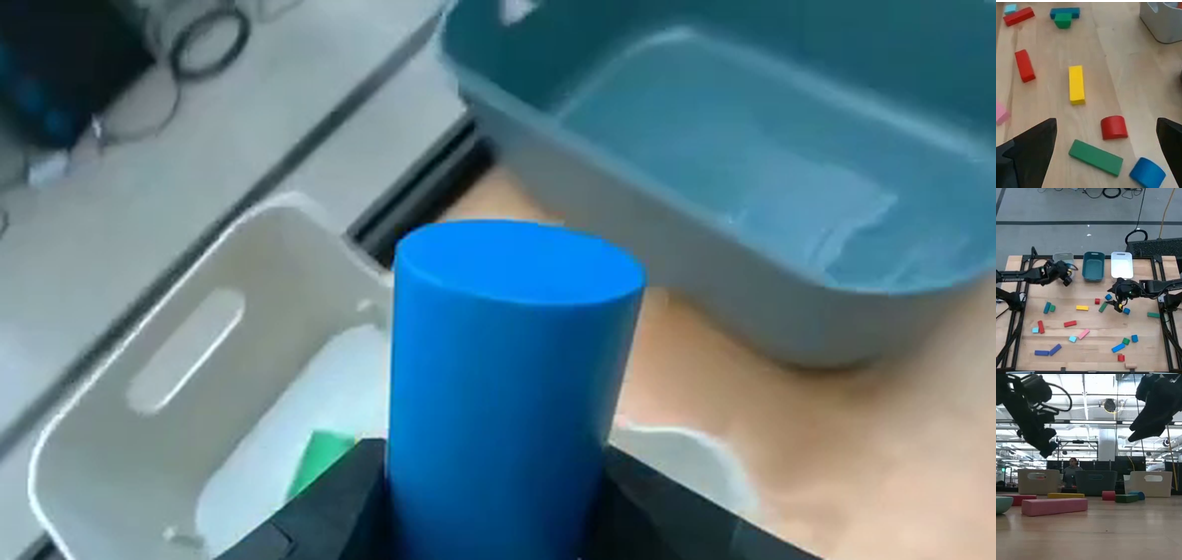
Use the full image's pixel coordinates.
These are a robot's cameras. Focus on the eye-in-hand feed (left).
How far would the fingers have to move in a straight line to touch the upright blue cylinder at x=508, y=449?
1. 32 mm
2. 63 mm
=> 1
